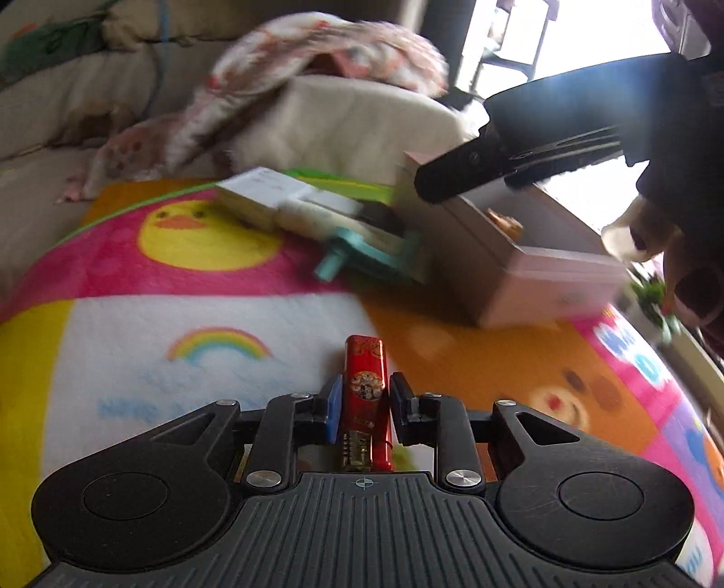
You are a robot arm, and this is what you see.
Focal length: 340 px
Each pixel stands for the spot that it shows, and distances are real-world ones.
line length the point at (424,28) to the point at (93,205) - 0.92 m
deeper object, the point at (424,28) vs the point at (510,468) - the point at (424,28)
depth of the point at (555,39) - 1.67 m
sensor-to-point at (373,29) distance - 0.35 m
the point at (589,354) depth from viewpoint - 0.24 m
the point at (330,215) distance from lens - 0.26 m
distance from the point at (373,29) to the point at (555,39) - 2.54 m
